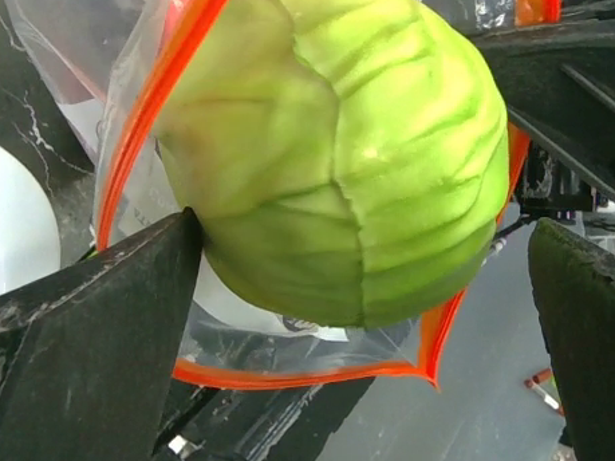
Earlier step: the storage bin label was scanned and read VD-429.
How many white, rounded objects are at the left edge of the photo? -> One
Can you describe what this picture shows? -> A green cabbage sits in front of a clear plastic bag with orange edging, with dark gripper fingers on either side.
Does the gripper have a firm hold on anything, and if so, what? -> Nothing clearly gripped; the fingers are spread apart
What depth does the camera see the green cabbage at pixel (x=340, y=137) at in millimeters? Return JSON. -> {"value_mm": 122}
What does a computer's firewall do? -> A firewall monitors network traffic and blocks connections that aren't allowed.
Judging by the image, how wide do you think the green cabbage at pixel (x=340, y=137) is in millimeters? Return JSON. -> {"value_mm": 84}
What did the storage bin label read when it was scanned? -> The storage bin label read VD-429.
